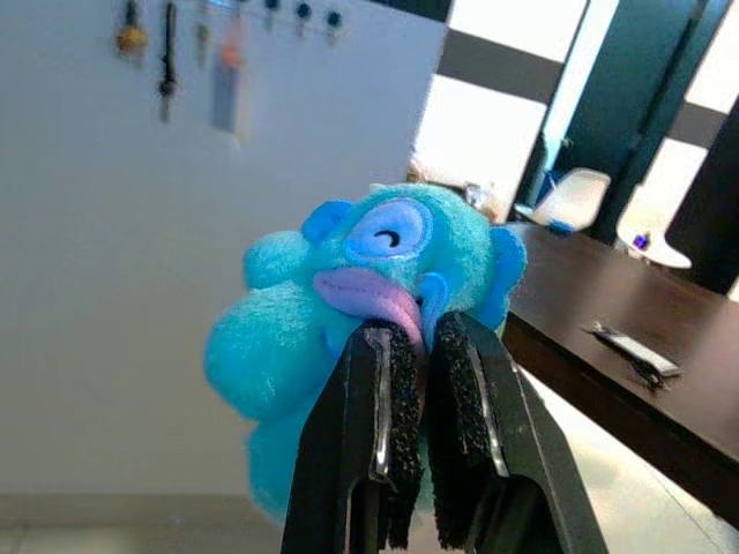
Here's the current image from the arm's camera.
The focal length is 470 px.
camera depth of the plush @ column 370, row 290: 10 centimetres
the spot at pixel column 337, row 387 depth estimate: 8 centimetres
range to the spot at pixel column 447, row 227: 11 centimetres
front-most of the spot at pixel column 334, row 353, the spot at pixel column 591, row 413: the spot at pixel column 334, row 353
depth at the tag @ column 226, row 80: 61 centimetres
